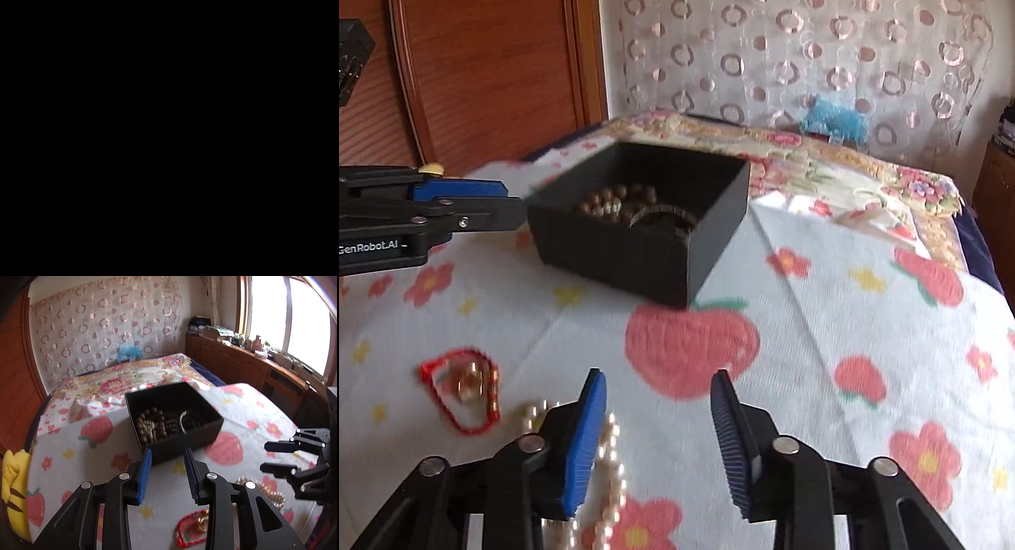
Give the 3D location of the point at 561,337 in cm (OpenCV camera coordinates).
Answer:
(-7.1, 3.8, 19.9)

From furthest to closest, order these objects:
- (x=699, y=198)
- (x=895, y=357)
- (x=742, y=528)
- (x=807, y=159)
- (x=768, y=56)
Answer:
1. (x=768, y=56)
2. (x=807, y=159)
3. (x=699, y=198)
4. (x=895, y=357)
5. (x=742, y=528)

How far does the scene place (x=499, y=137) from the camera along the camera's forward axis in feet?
3.110

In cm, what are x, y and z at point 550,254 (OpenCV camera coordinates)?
(-9.4, -1.6, 24.1)

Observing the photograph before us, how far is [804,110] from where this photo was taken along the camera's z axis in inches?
69.09

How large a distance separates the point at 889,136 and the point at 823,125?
1.332 feet

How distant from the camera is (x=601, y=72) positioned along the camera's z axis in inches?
79.54

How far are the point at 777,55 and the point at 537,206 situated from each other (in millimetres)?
1963

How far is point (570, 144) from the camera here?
107.4 centimetres

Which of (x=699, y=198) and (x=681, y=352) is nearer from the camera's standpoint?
(x=681, y=352)

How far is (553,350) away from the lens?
0.630ft

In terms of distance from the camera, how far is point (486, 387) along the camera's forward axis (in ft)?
0.551

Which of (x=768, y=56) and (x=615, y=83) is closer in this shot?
(x=768, y=56)

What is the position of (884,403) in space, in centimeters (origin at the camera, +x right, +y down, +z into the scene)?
(11.9, 7.1, 15.8)

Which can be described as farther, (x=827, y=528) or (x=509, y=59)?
(x=509, y=59)

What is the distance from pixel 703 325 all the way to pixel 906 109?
2016mm

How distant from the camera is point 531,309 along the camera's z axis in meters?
0.217

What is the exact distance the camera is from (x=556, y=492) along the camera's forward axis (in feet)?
0.196

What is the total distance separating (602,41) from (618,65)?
23.0cm

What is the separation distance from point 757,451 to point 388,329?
0.283m

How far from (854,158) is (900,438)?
4.080 feet

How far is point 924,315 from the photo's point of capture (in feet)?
0.676

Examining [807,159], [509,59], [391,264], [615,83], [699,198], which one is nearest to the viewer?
[391,264]
